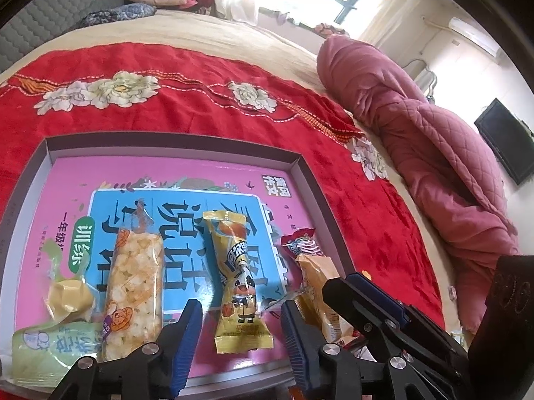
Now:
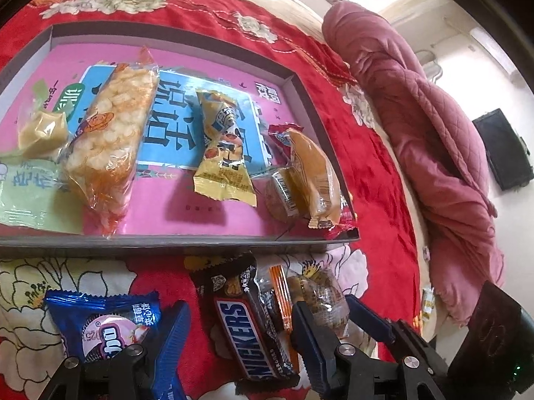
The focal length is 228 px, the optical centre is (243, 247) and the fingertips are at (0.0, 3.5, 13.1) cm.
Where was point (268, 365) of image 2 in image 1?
out of view
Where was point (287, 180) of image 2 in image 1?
[302, 304]
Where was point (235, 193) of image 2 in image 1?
[253, 341]
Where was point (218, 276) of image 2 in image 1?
out of view
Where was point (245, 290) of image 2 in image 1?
out of view
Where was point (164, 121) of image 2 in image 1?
[178, 259]
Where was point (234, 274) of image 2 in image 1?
out of view
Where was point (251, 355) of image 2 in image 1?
out of view
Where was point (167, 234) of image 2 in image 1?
[198, 383]
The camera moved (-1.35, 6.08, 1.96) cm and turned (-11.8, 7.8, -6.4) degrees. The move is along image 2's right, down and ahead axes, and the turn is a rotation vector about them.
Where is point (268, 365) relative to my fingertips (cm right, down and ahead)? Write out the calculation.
Match in image 1: out of view, so can't triangulate
Estimated depth ≈ 11.4 cm
Right of the camera ≈ 1.4 cm
Down from the camera ≈ 6.6 cm
From the fingertips = (right, down, depth) − fingertips = (1.4, 6.6, 11.4) − (0.0, 3.5, 13.1) = (1.4, 3.1, -1.7) cm
Between the fingers? no
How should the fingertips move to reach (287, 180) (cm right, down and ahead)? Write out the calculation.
Match in image 1: (302, 304)
Lens distortion: too large to triangulate
Estimated depth ≈ 15.2 cm
Right of the camera ≈ 3.1 cm
Down from the camera ≈ -4.7 cm
From the fingertips = (right, down, depth) − fingertips = (3.1, -4.7, 15.2) − (0.0, 3.5, 13.1) = (3.1, -8.2, 2.1) cm
Between the fingers? no
